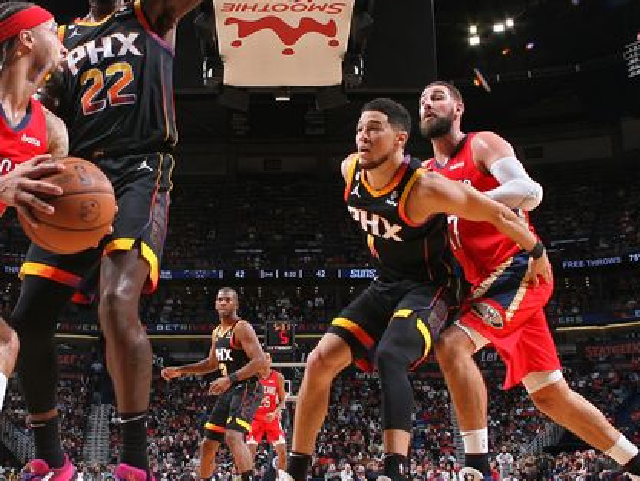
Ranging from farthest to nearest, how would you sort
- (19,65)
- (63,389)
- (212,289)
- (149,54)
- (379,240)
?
(212,289) > (63,389) > (379,240) > (149,54) > (19,65)

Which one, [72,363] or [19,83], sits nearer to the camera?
[19,83]

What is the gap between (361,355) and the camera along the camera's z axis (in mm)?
4681

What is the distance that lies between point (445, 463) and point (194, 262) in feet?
37.6

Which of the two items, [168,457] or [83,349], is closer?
[168,457]

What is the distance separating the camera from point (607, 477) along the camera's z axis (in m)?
19.2

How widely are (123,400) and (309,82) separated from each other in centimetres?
729

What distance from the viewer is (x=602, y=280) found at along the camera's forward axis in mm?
30266

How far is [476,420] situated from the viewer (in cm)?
493

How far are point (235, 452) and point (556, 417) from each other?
15.8 ft

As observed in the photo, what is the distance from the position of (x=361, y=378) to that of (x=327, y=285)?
13.2ft

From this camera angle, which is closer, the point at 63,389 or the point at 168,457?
the point at 168,457

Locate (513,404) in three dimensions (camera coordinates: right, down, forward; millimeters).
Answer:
(5486, 4661, 26382)

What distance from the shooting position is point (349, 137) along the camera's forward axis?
101ft

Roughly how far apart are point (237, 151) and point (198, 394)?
9.71m

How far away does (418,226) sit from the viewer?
4446 mm

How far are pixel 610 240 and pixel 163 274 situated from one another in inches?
562

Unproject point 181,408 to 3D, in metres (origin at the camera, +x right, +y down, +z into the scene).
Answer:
(-3.92, 4.72, 25.26)

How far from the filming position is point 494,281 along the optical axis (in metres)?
4.84

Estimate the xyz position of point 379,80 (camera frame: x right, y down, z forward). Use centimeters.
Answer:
(63, -169, 935)

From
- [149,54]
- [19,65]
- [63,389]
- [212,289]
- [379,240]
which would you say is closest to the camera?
[19,65]

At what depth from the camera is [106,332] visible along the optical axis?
11.2ft

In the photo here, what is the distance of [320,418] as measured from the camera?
15.5 feet
